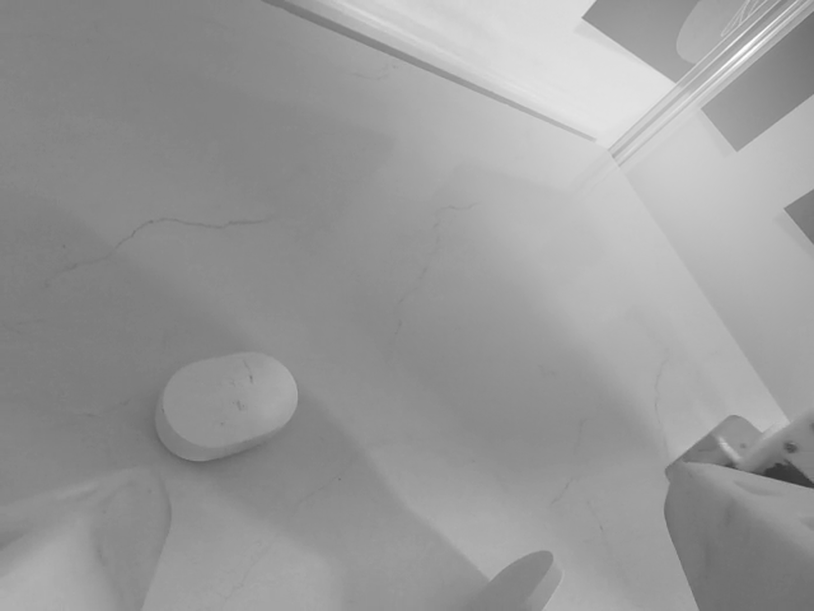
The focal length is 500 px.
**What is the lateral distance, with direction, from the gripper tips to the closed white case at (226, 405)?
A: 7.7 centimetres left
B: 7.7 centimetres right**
A: 7.7 centimetres left

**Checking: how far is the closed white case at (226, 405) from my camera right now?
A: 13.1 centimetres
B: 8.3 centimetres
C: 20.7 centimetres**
C: 20.7 centimetres

